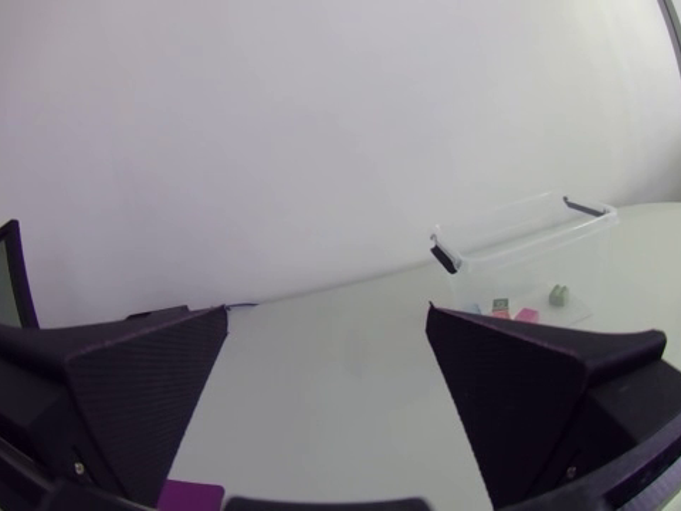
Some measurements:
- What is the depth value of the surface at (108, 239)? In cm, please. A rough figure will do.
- 81 centimetres
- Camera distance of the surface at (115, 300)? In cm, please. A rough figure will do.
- 88 centimetres
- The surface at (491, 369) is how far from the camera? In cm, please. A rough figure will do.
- 7 centimetres
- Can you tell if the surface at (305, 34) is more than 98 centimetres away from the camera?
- Nope
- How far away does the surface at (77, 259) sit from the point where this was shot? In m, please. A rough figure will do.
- 0.84 metres
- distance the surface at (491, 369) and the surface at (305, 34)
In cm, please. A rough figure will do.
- 80 centimetres
